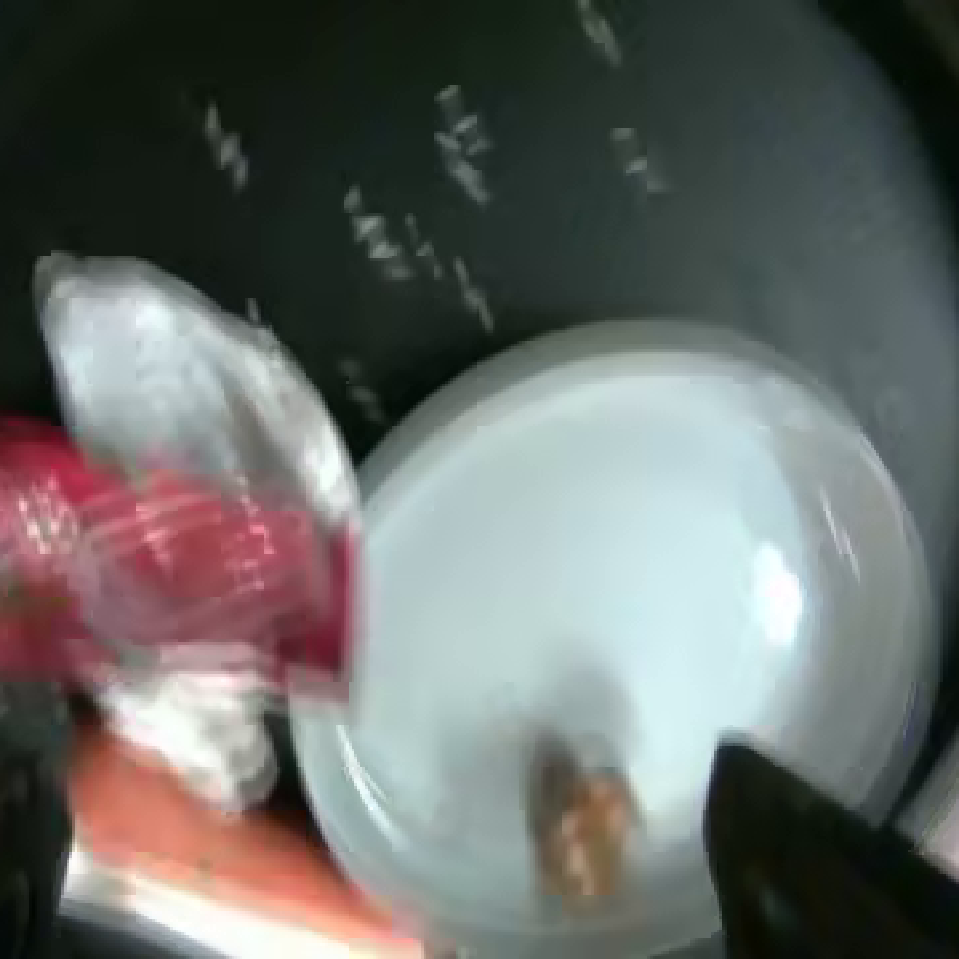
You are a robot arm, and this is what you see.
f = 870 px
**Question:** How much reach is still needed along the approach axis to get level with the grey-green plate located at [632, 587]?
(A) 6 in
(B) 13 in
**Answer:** (A) 6 in

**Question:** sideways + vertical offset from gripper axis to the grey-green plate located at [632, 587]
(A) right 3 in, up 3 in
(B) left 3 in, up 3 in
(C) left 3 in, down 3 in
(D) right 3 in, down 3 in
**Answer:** (D) right 3 in, down 3 in

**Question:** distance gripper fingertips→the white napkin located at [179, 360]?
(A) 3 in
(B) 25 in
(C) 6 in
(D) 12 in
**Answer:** (C) 6 in

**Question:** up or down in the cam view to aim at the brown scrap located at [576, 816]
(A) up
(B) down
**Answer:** (B) down

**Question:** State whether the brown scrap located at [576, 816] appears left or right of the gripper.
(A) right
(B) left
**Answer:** (A) right

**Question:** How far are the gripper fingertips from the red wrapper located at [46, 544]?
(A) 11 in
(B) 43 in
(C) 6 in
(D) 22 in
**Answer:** (C) 6 in

